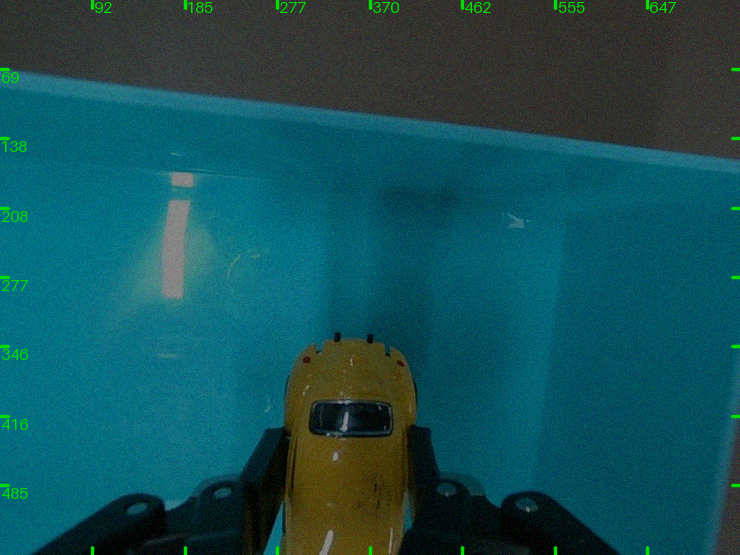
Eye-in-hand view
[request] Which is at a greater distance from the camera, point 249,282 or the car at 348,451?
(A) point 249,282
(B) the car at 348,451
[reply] A
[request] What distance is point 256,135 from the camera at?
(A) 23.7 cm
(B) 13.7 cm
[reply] B
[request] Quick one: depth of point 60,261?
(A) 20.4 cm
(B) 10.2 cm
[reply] A
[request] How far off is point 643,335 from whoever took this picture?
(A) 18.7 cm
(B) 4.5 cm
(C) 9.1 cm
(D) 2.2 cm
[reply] A
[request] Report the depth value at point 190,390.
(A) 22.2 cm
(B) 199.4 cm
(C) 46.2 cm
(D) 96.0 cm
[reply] A
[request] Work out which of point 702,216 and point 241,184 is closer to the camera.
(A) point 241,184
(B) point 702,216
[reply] B
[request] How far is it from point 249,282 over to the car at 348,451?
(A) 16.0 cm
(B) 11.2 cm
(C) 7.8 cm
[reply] B
